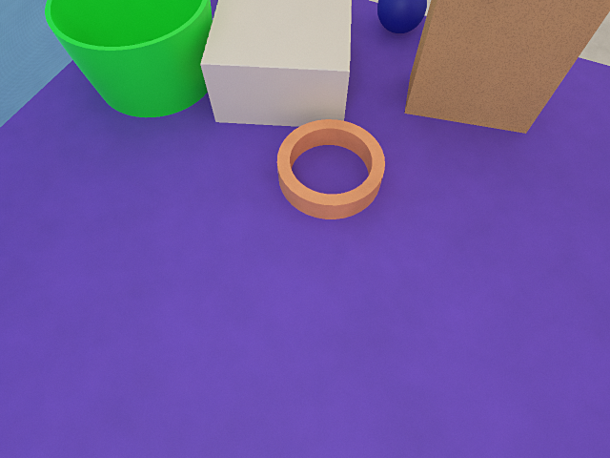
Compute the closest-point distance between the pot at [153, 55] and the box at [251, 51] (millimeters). about 4 millimeters
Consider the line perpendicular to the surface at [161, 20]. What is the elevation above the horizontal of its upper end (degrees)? about 8°
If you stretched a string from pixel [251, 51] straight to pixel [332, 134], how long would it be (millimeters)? about 106 millimeters
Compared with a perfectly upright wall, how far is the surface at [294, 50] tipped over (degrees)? about 90°
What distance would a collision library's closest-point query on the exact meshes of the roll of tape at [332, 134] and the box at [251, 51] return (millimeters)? about 10 millimeters
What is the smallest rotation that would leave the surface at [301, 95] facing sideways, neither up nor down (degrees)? about 0°
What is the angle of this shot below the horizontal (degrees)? about 61°
